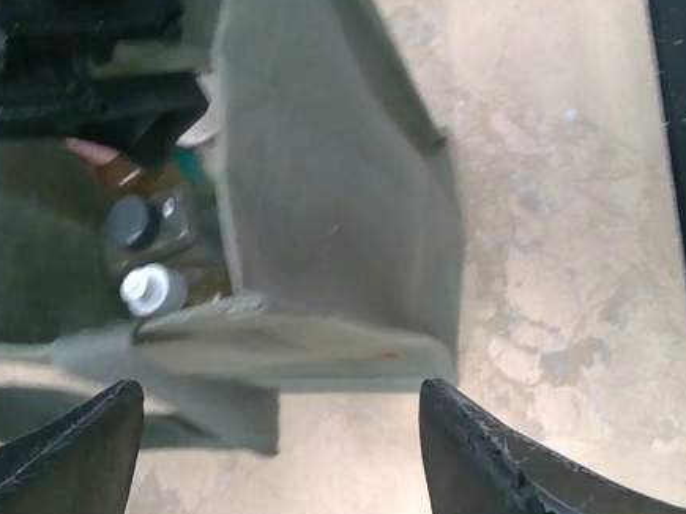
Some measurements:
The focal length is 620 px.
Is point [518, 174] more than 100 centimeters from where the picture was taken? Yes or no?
No.

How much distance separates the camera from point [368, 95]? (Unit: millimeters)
In camera coordinates, point [368, 95] has a depth of 342 millimeters.

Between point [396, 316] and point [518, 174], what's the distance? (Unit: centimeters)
Point [396, 316] and point [518, 174] are 19.3 centimeters apart.

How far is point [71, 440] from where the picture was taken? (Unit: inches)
Looking through the camera, point [71, 440] is about 3.9 inches away.

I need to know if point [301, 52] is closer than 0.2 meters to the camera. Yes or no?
No.

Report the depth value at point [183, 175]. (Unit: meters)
Point [183, 175] lies at roughly 0.449 meters from the camera.

